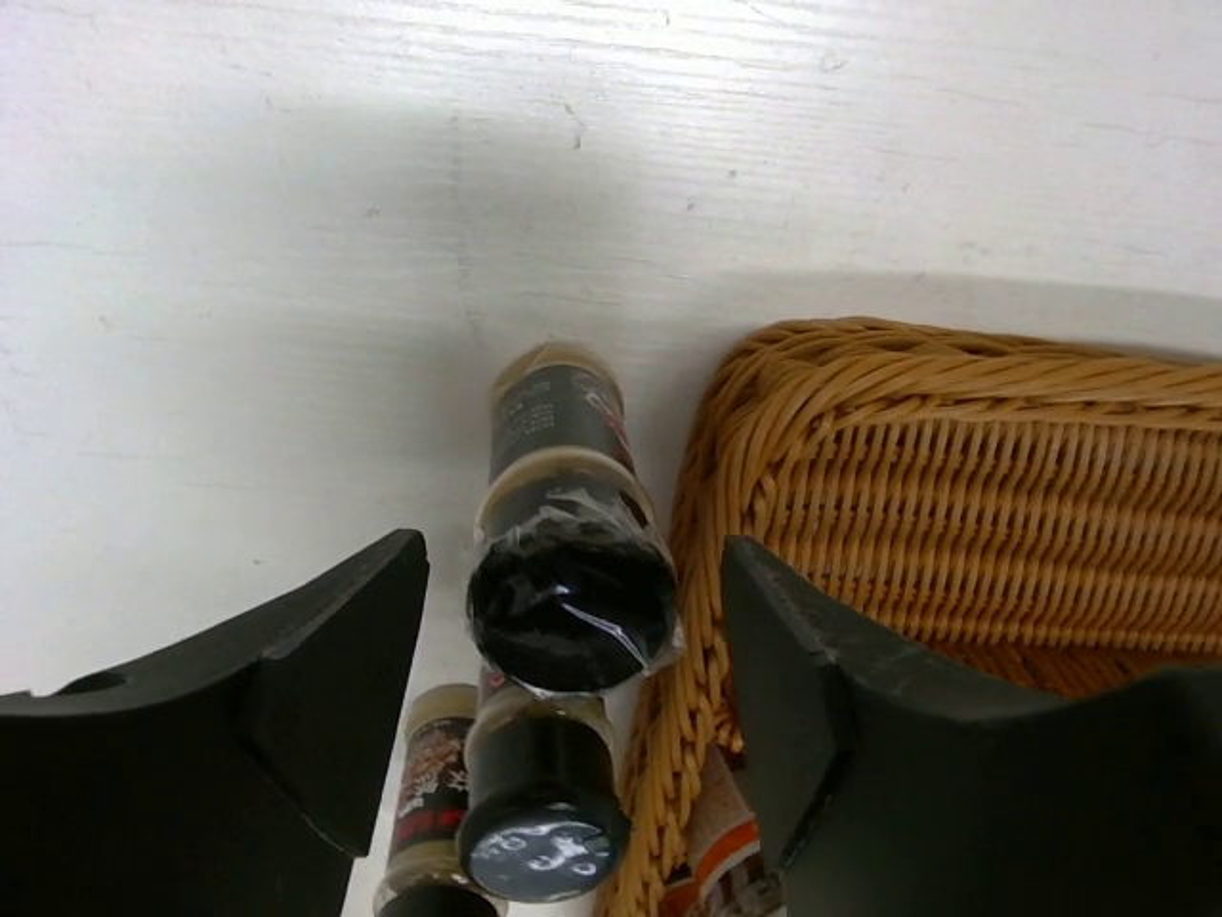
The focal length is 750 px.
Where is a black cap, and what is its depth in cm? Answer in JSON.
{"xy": [545, 830], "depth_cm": 16.9}
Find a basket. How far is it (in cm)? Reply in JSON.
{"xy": [1007, 497], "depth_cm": 25.6}
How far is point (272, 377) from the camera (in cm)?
22.3
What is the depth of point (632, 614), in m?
0.141
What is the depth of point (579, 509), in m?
0.140
